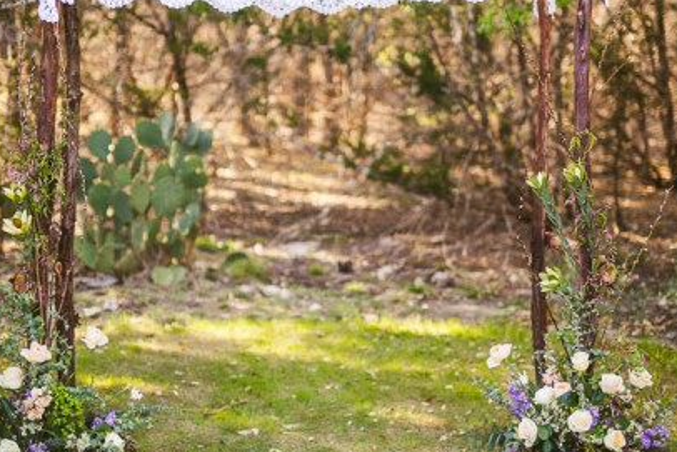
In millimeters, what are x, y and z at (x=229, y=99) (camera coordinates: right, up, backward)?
(-1458, 1691, -13132)

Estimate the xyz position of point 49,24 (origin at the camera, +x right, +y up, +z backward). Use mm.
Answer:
(-1158, 807, -3926)

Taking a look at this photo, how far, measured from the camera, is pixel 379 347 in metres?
7.05

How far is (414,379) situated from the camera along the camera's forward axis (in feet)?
20.9

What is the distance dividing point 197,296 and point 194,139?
1.55m

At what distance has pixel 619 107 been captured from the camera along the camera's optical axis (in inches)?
422

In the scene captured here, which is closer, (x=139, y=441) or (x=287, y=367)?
(x=139, y=441)

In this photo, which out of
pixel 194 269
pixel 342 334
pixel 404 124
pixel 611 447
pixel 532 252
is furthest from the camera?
pixel 404 124

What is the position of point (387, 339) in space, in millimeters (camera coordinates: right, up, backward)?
(361, -832, -7242)

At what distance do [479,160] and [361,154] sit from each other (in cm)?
129

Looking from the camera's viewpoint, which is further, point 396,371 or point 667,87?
point 667,87

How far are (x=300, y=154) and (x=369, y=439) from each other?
31.7 feet

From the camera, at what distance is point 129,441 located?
408 cm

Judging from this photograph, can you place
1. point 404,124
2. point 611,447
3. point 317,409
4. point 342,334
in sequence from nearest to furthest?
point 611,447
point 317,409
point 342,334
point 404,124

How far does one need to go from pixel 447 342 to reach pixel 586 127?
10.6ft

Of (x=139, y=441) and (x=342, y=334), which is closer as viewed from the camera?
(x=139, y=441)

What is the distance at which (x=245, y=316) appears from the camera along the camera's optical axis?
772cm

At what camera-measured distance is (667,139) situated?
10757 mm

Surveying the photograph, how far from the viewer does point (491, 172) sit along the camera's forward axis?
1139cm

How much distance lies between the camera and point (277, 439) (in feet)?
17.4

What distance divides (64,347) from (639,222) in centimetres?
820

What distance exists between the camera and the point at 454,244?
33.4 feet

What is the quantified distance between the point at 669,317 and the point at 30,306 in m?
5.27
